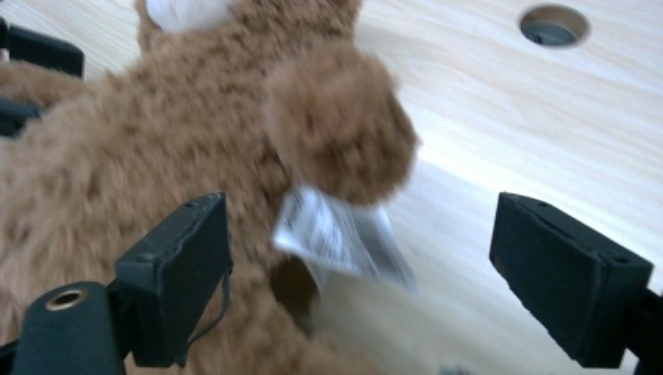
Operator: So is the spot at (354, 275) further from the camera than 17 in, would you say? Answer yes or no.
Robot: No.
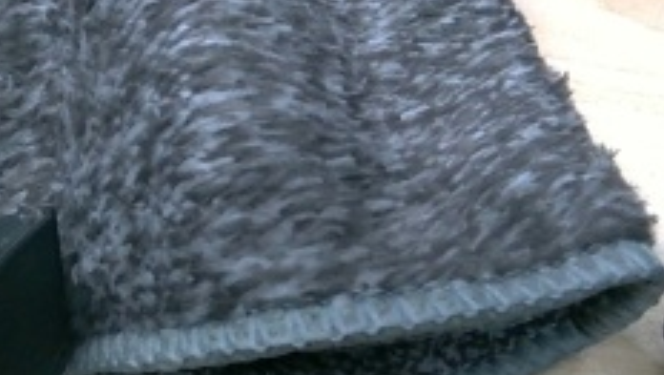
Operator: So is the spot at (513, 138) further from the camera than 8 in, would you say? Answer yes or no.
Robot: No.
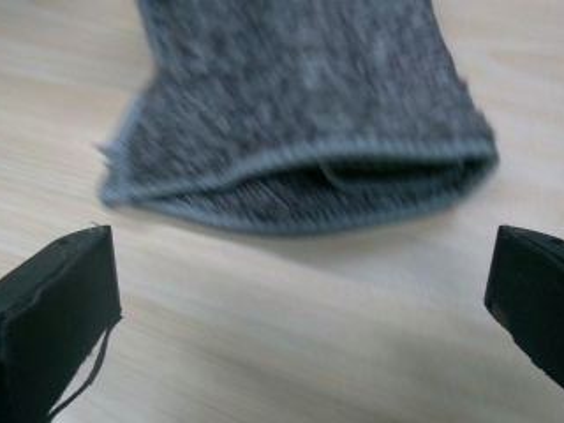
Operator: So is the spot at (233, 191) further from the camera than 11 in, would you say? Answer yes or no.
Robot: No.
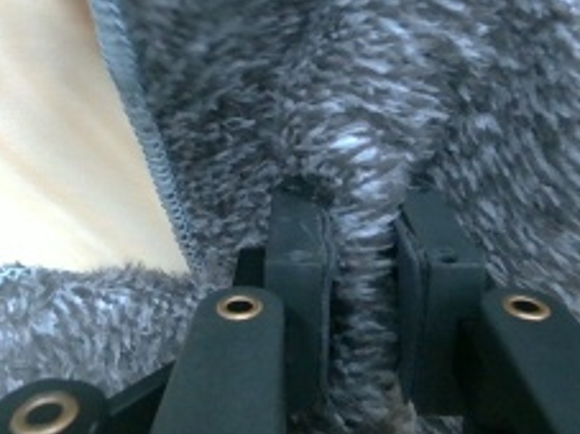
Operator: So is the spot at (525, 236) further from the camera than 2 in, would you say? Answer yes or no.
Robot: Yes.
